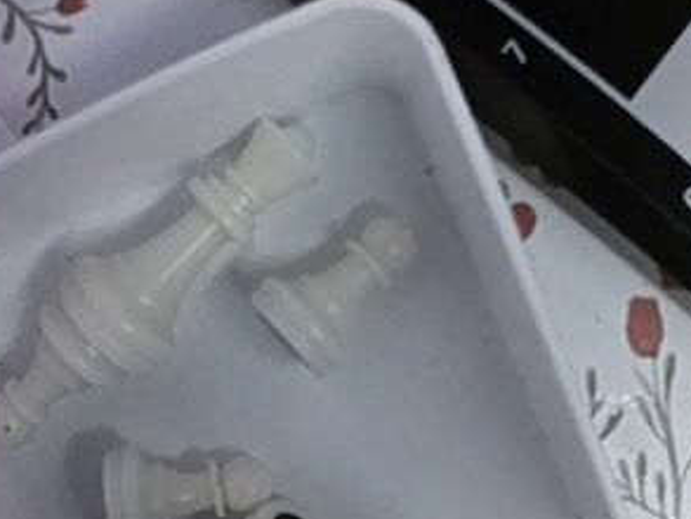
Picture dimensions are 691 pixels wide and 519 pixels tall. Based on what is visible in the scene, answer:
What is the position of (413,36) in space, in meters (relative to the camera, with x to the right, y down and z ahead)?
(0.007, -0.024, 0.085)

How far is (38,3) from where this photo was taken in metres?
0.12

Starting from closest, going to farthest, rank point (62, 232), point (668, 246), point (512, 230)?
point (512, 230) < point (668, 246) < point (62, 232)

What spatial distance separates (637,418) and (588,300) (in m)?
0.02

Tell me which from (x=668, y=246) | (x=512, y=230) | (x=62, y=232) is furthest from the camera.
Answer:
(x=62, y=232)

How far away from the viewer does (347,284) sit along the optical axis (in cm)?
11.4

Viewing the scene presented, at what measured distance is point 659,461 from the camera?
11.8cm

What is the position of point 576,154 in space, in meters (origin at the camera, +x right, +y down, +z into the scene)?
(0.031, -0.014, 0.104)

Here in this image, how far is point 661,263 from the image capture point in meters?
0.10

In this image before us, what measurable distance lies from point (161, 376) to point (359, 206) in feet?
0.13

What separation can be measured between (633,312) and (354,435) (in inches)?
1.85

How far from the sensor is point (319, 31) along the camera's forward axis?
89 mm

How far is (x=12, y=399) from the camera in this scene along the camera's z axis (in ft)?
0.37

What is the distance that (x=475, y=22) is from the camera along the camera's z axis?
0.10 meters

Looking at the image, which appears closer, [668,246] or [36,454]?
[668,246]

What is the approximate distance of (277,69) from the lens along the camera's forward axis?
97 mm

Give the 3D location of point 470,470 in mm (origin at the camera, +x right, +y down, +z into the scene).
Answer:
(19, 33, 120)

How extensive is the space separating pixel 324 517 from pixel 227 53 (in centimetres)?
7.3

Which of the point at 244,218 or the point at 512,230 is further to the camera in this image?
the point at 244,218

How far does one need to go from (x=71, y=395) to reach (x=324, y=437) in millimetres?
42

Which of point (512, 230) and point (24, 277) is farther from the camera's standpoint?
point (24, 277)

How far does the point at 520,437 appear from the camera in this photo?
120mm

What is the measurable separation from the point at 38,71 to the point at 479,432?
0.301 feet
